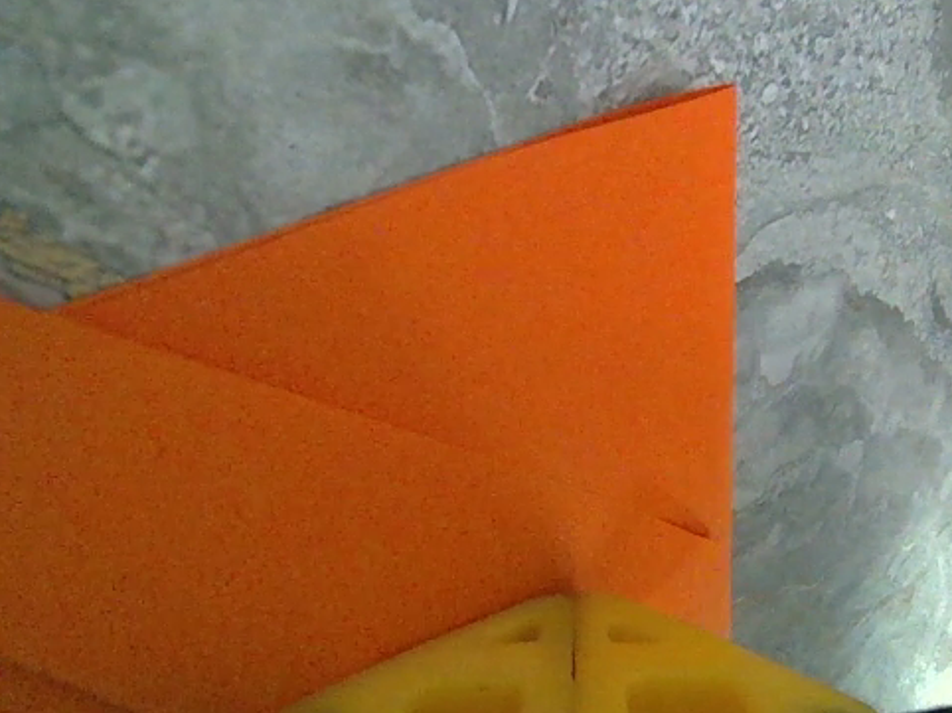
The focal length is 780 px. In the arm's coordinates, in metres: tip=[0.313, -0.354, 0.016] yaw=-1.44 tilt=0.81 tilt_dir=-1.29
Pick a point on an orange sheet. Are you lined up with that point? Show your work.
Orange sheet: at (413, 413)
Spot straight below the gripper: (560, 633)
Error right in the picture ≈ -0.019 m
Error up in the picture ≈ 0.036 m
Picture right, in the arm's axes = (cos(yaw), sin(yaw)) = (cos(-1.44), sin(-1.44)) = (0.130, -0.991)
Picture up, in the arm's axes = (-sin(yaw), cos(yaw)) = (0.991, 0.130)
Move = error right × picture right + error up × picture up = -0.019 × (0.130, -0.991) + 0.036 × (0.991, 0.130) = (0.033, 0.024) m
Goal = tip + move = (0.313, -0.354) + (0.033, 0.024) = (0.346, -0.330) m
Length of the move = √(0.033² + 0.024²) = 0.041 m
Lined up (within 0.02 m)? 0.041 ≥ 0.02, so no
